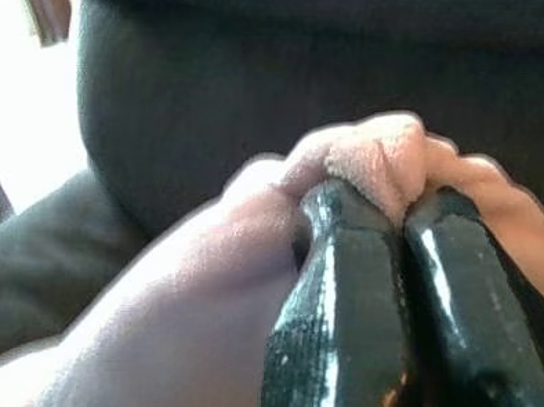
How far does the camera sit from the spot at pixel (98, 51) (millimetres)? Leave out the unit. 540
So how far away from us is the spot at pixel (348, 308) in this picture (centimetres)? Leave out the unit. 6.0
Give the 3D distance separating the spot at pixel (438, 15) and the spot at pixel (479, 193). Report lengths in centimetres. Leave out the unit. 29.0
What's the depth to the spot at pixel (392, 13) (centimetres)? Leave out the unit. 36.9
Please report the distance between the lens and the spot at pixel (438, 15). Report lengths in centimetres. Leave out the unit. 35.3
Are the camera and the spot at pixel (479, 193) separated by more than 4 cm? yes
